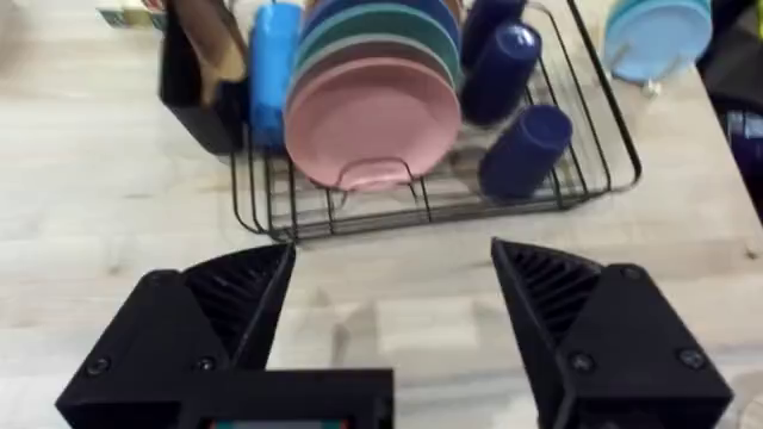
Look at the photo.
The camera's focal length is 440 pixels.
The blue cup at pixel 518,162 — real length in centimeters? Leave out the unit.

12.2

How wide is the blue cup at pixel 518,162 from the gripper's point of view in centimeters? Leave out the unit.

6.1

Report the point-to-point distance between the blue cup at pixel 518,162 and the rack at pixel 290,209. Use centimeters. Leave out the unit.

25.2

